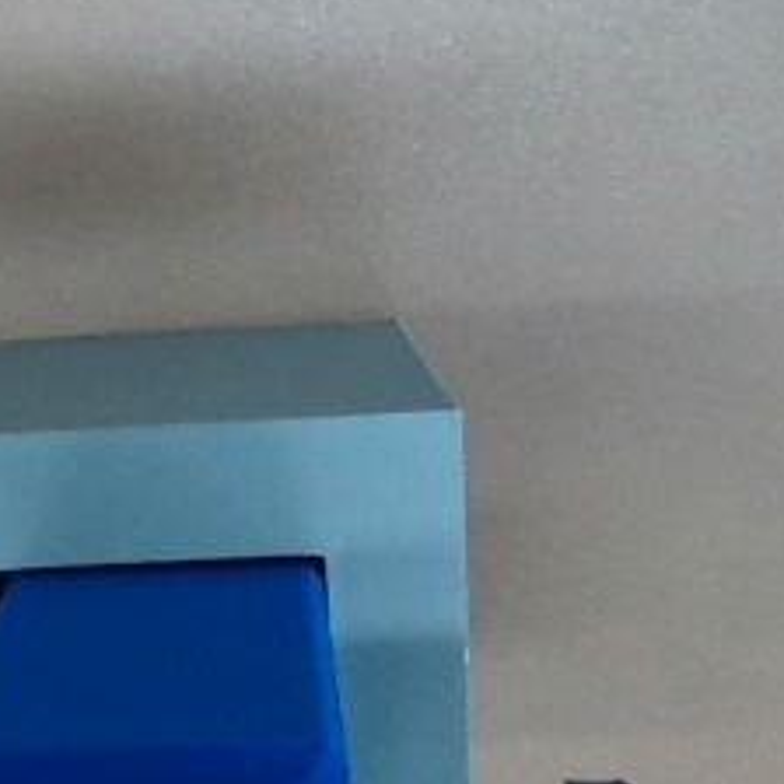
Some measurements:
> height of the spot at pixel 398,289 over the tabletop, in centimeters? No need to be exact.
0 cm
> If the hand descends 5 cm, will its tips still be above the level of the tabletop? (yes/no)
yes
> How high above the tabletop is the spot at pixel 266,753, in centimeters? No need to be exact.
13 cm
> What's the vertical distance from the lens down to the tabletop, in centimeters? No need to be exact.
27 cm
